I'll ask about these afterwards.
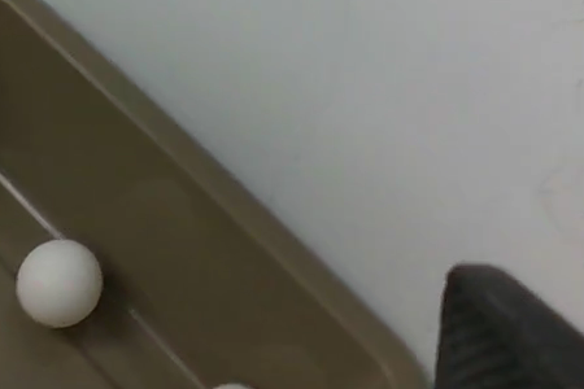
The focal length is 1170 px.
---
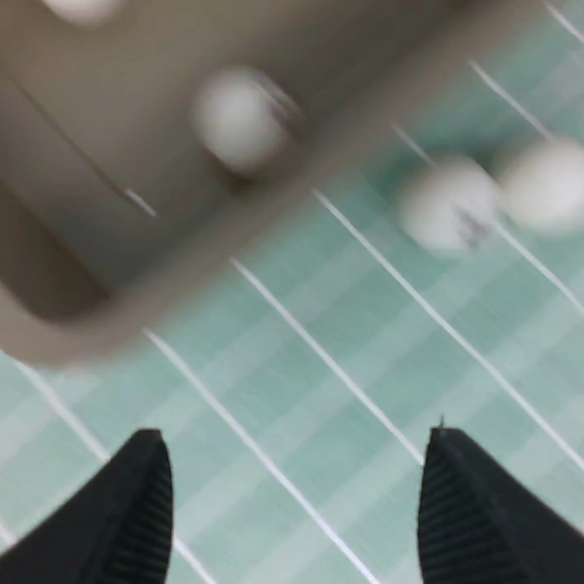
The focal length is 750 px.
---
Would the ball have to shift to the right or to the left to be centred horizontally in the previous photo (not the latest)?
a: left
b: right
b

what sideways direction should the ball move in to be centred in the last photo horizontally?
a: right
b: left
b

